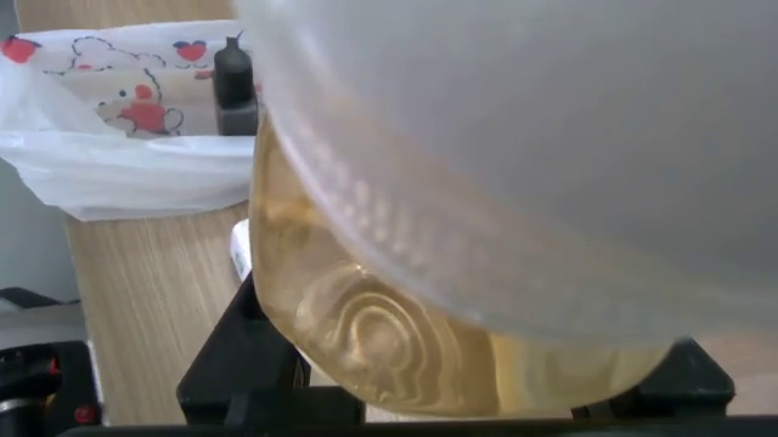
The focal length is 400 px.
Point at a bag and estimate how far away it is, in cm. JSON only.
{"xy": [114, 149], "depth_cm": 32.0}
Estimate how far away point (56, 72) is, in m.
0.359
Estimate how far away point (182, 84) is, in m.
0.431
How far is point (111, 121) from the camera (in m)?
0.424
